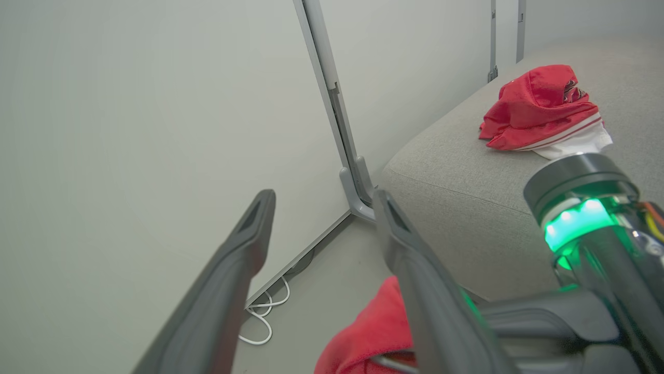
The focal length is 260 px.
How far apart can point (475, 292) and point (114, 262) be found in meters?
0.726

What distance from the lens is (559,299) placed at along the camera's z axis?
85 mm

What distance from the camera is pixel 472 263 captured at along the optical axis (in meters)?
0.465

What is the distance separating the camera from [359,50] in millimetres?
776

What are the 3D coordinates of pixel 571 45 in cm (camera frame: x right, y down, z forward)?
(81.0, -45.0, 81.5)

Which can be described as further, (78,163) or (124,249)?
(124,249)

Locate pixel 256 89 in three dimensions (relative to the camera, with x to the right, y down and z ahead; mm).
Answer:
(-179, -213, 602)

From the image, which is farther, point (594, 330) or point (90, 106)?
point (90, 106)

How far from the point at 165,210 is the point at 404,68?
881mm

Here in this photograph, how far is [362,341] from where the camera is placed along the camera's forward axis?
0.307ft

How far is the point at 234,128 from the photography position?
592mm

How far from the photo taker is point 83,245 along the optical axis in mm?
457

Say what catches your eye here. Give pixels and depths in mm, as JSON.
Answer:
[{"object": "seat", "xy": [456, 172], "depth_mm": 481}, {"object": "red cloth", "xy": [368, 332], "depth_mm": 95}]

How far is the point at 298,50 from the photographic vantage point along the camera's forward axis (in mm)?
647

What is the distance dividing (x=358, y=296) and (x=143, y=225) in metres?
0.558

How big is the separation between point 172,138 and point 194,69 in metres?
0.148

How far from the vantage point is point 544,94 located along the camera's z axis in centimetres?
39.5
